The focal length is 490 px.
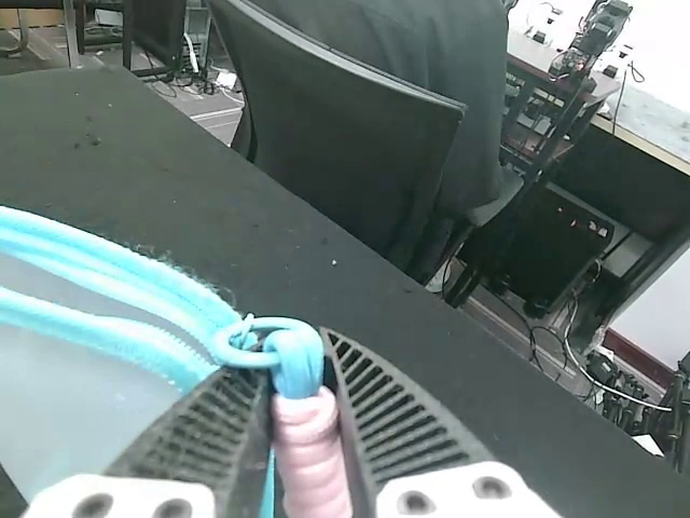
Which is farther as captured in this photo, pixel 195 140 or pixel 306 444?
pixel 195 140

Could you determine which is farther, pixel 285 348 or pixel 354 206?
pixel 354 206

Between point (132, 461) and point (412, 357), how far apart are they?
0.374 metres

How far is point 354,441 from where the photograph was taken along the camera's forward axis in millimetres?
91

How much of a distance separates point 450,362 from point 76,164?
414 millimetres

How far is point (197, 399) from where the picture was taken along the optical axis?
0.100m

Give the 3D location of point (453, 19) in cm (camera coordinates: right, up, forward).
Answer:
(14.1, 28.6, 59.6)

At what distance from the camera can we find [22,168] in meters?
0.467

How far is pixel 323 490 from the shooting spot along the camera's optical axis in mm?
115

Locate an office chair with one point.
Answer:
[357, 141]

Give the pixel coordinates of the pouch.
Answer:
[65,410]

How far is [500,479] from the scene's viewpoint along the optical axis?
78mm

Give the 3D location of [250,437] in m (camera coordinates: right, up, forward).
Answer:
(-0.017, -0.035, 0.094)

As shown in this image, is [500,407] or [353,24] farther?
[353,24]

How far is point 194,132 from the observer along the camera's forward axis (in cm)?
59.4

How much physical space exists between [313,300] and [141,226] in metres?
0.174

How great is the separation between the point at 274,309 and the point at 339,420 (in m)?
0.326

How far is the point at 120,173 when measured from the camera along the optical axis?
502 millimetres

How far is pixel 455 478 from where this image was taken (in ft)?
0.255
